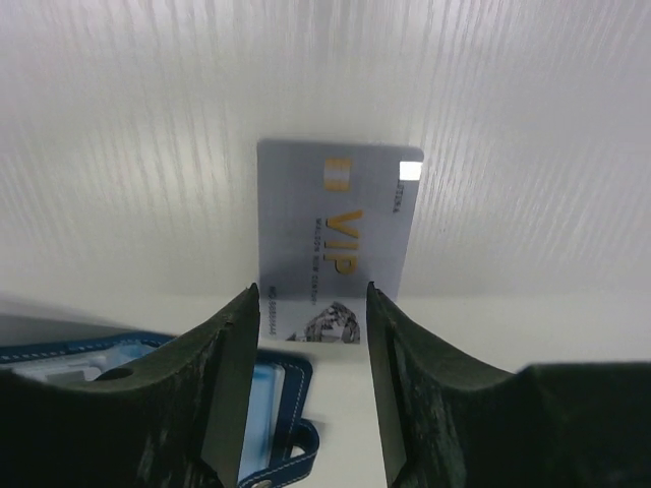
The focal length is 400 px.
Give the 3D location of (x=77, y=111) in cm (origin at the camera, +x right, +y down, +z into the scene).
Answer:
(-7.6, -4.1, 11.9)

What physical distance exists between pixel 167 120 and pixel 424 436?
0.110 m

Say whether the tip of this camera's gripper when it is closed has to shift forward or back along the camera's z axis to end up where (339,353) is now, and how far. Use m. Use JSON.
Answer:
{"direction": "forward", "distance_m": 0.021}

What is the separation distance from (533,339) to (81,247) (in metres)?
0.181

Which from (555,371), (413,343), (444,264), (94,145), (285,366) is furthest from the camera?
(285,366)

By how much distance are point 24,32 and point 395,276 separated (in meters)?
0.136

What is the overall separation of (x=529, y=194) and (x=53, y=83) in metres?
0.152

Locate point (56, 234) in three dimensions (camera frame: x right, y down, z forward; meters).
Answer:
(-0.097, -0.004, 0.141)

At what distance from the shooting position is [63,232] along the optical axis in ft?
0.460

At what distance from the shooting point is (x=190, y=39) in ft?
0.360

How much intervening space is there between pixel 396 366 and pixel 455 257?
0.228 ft

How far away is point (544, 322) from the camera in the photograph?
0.162 meters

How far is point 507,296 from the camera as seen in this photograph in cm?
15.5

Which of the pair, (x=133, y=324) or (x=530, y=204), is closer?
(x=530, y=204)

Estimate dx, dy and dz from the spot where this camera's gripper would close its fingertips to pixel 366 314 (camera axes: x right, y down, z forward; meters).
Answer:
(0.021, 0.007, 0.007)

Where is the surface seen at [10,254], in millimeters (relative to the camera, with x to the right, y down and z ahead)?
(-117, 3, 145)

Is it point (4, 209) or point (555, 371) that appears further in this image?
point (4, 209)

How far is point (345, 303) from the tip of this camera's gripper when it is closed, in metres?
0.015

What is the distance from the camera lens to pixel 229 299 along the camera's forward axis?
15.5 centimetres

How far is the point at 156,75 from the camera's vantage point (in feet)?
0.375

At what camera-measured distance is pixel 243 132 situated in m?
0.123

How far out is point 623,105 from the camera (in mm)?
119

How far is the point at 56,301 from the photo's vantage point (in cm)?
15.6

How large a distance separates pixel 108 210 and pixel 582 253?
0.170 meters

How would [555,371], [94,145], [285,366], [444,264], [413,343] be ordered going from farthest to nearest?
[285,366], [444,264], [94,145], [413,343], [555,371]

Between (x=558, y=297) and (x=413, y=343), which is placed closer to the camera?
(x=413, y=343)

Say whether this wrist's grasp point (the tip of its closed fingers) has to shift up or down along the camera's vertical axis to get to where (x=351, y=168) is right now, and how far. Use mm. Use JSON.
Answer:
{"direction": "up", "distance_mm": 45}
